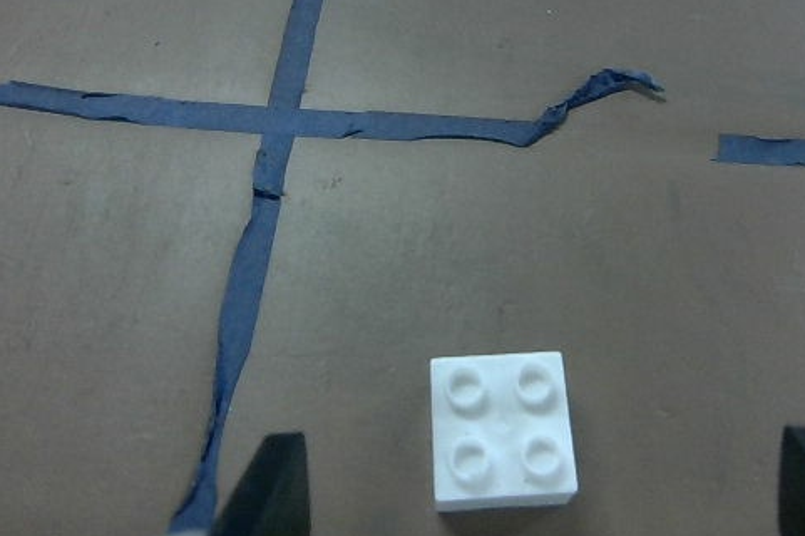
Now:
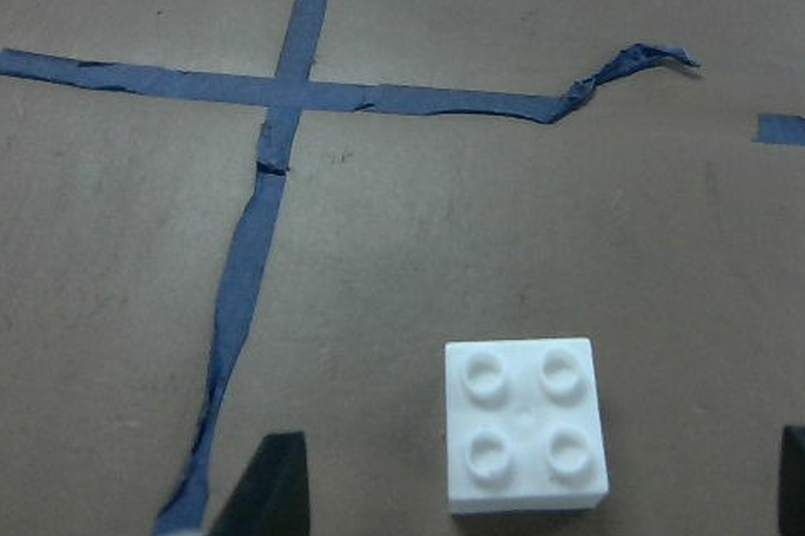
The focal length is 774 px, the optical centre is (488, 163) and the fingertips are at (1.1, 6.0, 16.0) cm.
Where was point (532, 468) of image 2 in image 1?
[509, 471]
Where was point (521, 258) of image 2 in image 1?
[499, 275]
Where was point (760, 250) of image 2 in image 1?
[718, 264]
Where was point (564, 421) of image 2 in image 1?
[538, 428]
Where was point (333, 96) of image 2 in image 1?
[323, 123]
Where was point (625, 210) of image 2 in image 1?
[595, 228]
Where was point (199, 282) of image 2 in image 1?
[203, 302]
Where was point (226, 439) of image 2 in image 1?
[232, 447]
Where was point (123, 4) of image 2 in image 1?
[122, 35]
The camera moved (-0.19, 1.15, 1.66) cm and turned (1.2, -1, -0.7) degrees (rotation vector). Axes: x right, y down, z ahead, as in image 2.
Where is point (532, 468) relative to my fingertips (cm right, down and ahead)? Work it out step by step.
Match in image 1: (509, 471)
Lens distortion: small
With the camera's turn undone = (509, 471) rotated by (-1.2, 1, 0.7) degrees = (519, 490)
Shift in y = 490 − 468 = 22 px
Pixels from centre = 490 − 163 = 327 px
Depth = (focal length × move down − pixels from centre × move ahead) ÷ shift = (774 × 1.15 − 327 × 1.66) ÷ 22 = (890.1 − 542.82) ÷ 22 = 347.28 ÷ 22 = 15.8 cm
Right of the camera = (x − centre x) × depth ÷ focal length = (532 − 488) × 15.8 ÷ 774 = 0.9 cm
Down from the camera = (y − centre y) × depth ÷ focal length = (468 − 163) × 15.8 ÷ 774 = 6.2 cm
Offset = (right, down, depth) − fingertips = (0.9, 6.2, 15.8) − (1.1, 6.0, 16.0) = (-0.2, 0.2, -0.2) cm
Between the fingers? yes
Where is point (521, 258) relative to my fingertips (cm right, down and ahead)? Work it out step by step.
Match in image 1: (499, 275)
Lens distortion: small
With the camera's turn undone = (499, 275) rotated by (-1.2, 1, 0.7) degrees = (511, 292)
Shift in y = 292 − 258 = 34 px
Pixels from centre = 292 − 163 = 129 px
Depth = (focal length × move down − pixels from centre × move ahead) ÷ shift = (774 × 1.15 − 129 × 1.66) ÷ 34 = (890.1 − 214.14) ÷ 34 = 675.96 ÷ 34 = 19.9 cm
Right of the camera = (x − centre x) × depth ÷ focal length = (521 − 488) × 19.9 ÷ 774 = 0.8 cm
Down from the camera = (y − centre y) × depth ÷ focal length = (258 − 163) × 19.9 ÷ 774 = 2.4 cm
Offset = (right, down, depth) − fingertips = (0.8, 2.4, 19.9) − (1.1, 6.0, 16.0) = (-0.3, -3.6, 3.9) cm
Between the fingers? no
